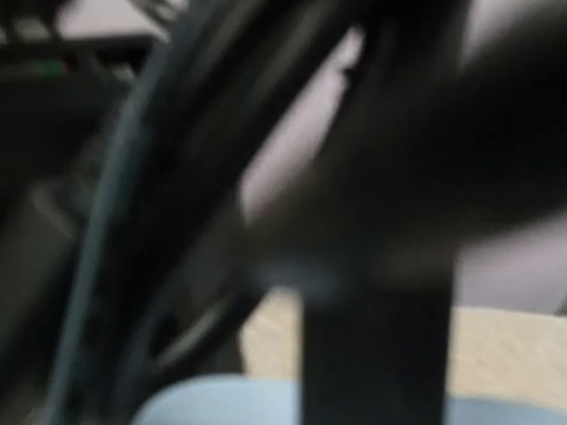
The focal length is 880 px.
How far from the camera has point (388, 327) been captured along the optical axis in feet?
0.214

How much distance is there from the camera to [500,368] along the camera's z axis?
2.587 feet

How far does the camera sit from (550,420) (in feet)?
0.252

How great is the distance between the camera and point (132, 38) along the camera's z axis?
196 millimetres

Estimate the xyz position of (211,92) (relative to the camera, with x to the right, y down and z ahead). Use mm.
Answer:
(-5, -8, 58)

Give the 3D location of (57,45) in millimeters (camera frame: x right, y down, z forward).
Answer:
(-48, -36, 185)

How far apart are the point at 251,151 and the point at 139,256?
0.010 meters

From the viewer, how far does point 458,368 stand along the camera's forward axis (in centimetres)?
77.0

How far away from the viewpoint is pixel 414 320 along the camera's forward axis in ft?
0.213

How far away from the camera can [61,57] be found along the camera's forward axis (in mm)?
183

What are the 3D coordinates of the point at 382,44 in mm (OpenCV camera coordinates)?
(7, -12, 60)

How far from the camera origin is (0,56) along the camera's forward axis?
0.178 m

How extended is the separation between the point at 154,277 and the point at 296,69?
0.017 meters

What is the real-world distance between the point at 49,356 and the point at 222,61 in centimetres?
2.6

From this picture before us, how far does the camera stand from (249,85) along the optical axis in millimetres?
58
